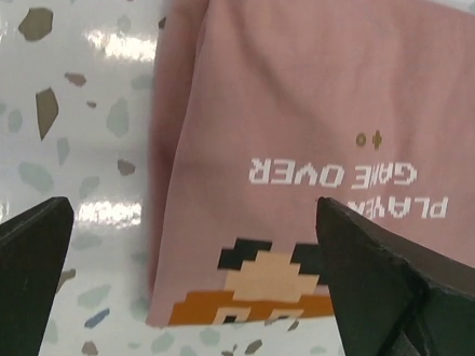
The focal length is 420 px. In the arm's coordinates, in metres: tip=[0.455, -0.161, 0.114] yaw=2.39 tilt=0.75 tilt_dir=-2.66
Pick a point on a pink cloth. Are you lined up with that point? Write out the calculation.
Pink cloth: pixel (310, 83)
Spot straight below the gripper: (147, 154)
Offset right in the image ~ 0.076 m
Offset up in the image ~ 0.042 m
Image right, in the arm's axes = (cos(yaw), sin(yaw)) = (cos(2.39), sin(2.39)) = (-0.731, 0.683)
Image up, in the arm's axes = (-sin(yaw), cos(yaw)) = (-0.683, -0.731)
Move = offset right * image right + offset up * image up = 0.076 * (-0.731, 0.683) + 0.042 * (-0.683, -0.731) = (-0.084, 0.021) m
Target = tip + move = (0.455, -0.161) + (-0.084, 0.021) = (0.371, -0.140) m
Distance to move = sqrt((-0.084)**2 + 0.021**2) = 0.087 m
Lined up (within 0.02 m)? 0.087 >= 0.02, so no
